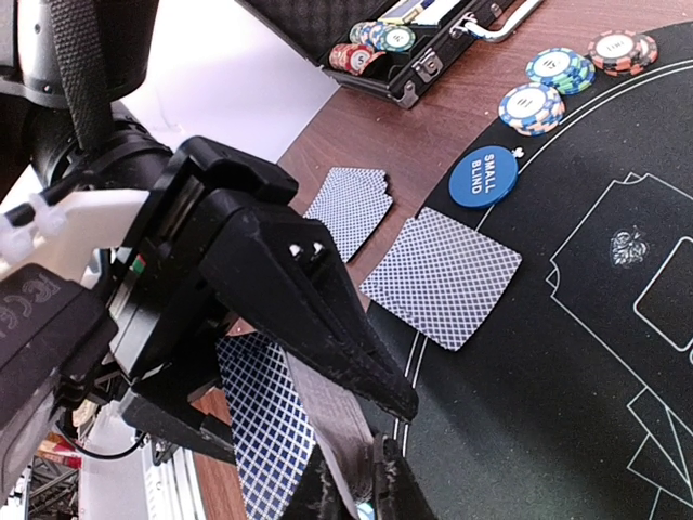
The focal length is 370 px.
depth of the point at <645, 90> ~16 cm
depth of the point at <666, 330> ~11 cm
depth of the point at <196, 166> ~9 cm
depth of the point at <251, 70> ~47 cm
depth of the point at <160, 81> ~43 cm
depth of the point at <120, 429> ~48 cm
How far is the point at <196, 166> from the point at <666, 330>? ~19 cm
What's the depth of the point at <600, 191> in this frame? ~16 cm
